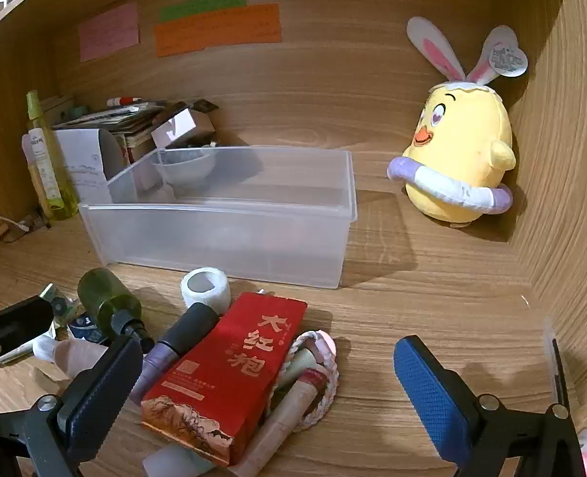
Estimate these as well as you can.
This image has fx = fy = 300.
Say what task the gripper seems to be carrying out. The gripper seems to be picking up items from a pile on the wooden surface, perhaps to put them in the clear plastic bin.
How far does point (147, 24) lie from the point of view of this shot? 35.5 cm
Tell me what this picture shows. A gripper's dark fingers reach toward a pile of mixed items, including a red packet with Chinese characters, in front of an empty-looking clear plastic bin on a wooden surface.
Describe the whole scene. On a wooden surface with wooden panels around it, a pile of mixed items lies in front of a translucent plastic bin, with a red packet on top and a dark green bottle-like object and a white roll nearby. Behind the bin are a yellow plush toy with bunny ears on the right, and a bottle and a stack of papers on the left, with colored paper notes stuck to the back panel. The dark fingers of a gripper come in from both sides at the bottom.
